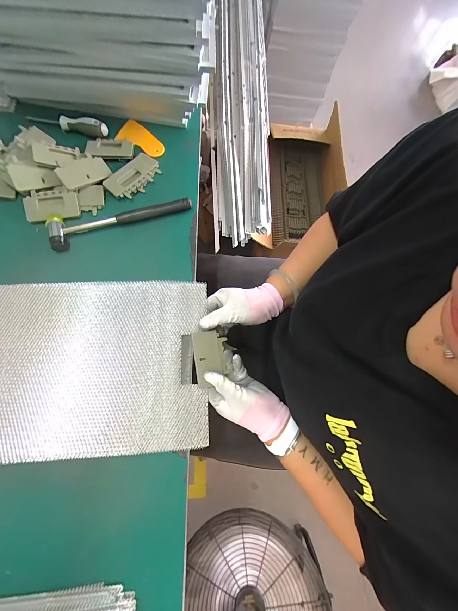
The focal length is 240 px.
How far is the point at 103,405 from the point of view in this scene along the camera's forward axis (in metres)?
0.348

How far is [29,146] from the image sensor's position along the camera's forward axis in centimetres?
42.2

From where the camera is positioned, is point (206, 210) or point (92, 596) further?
point (206, 210)

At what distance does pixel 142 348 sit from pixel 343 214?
0.355 meters

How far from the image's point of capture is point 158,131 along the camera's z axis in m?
0.498

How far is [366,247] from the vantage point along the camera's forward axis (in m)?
0.262

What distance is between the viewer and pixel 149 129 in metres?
0.494

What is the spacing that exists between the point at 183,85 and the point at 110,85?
121 millimetres

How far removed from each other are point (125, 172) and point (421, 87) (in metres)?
2.076

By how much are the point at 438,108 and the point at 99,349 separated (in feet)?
7.465

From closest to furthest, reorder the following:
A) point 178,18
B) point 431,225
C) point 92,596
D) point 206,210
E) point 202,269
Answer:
point 431,225 → point 92,596 → point 178,18 → point 202,269 → point 206,210

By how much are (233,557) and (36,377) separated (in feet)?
2.632

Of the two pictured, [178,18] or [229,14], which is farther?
[229,14]

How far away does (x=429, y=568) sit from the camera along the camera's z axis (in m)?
0.174

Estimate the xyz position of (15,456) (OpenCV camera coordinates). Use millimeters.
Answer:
(-280, 198, 320)

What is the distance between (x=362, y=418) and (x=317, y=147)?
3.686 ft

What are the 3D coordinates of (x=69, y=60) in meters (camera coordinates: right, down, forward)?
(-0.237, -0.365, 0.363)

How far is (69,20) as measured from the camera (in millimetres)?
311

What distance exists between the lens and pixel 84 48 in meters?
0.344

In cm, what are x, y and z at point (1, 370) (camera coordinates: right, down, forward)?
(-33.0, 9.5, 35.4)

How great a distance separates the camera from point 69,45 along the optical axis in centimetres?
34.2

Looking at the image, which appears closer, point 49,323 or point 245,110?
point 49,323

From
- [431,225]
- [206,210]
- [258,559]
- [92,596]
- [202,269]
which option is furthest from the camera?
[206,210]
